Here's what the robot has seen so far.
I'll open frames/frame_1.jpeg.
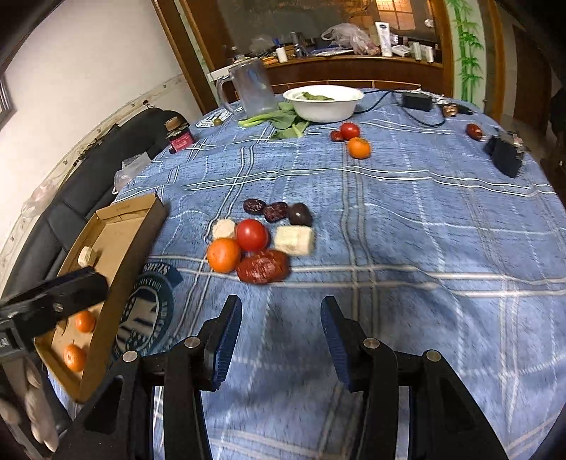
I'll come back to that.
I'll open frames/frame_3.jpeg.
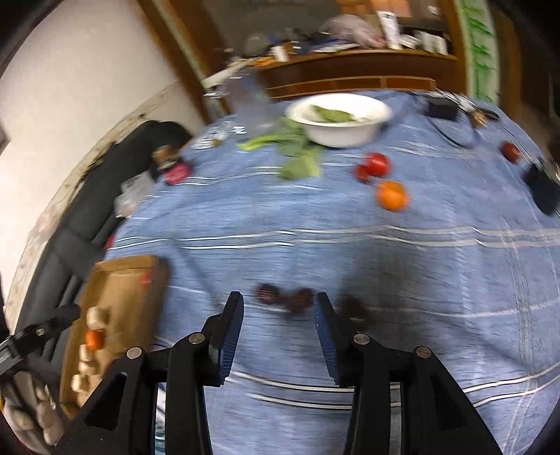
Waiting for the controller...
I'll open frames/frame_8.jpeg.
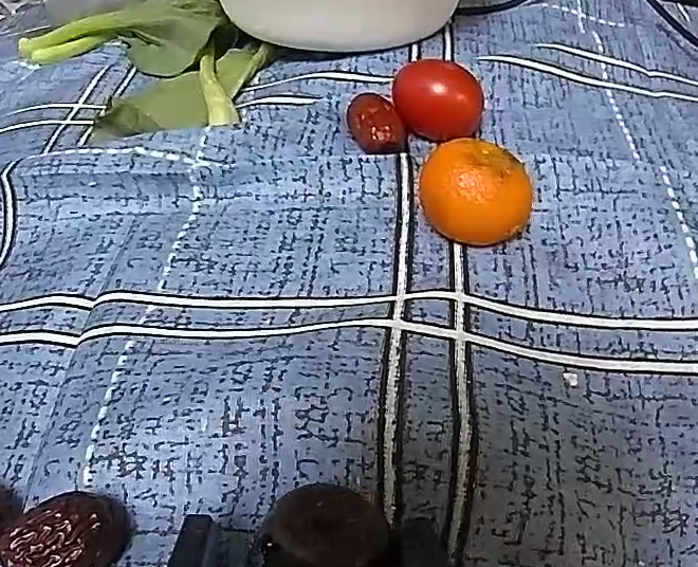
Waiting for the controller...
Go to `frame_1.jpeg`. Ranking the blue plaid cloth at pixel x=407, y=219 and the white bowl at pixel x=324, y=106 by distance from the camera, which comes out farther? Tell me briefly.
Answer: The white bowl sits farther back.
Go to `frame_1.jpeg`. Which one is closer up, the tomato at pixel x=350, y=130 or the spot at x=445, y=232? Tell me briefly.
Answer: The closer one is the spot at x=445, y=232.
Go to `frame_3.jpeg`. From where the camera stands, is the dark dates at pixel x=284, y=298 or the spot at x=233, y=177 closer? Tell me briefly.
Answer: That's the dark dates at pixel x=284, y=298.
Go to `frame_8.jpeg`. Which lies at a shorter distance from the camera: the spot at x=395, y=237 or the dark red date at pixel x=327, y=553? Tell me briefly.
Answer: The dark red date at pixel x=327, y=553, by the look of it.
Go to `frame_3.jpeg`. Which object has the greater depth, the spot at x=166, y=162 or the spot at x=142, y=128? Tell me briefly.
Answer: The spot at x=142, y=128 is the more distant one.
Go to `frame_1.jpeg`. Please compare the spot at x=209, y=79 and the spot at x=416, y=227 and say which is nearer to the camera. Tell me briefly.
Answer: The nearer one is the spot at x=416, y=227.
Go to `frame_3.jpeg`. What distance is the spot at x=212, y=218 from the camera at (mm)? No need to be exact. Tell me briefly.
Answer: The spot at x=212, y=218 sits about 299 millimetres away.
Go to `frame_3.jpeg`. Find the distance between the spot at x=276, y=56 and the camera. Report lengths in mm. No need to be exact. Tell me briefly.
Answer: 683 millimetres, roughly.
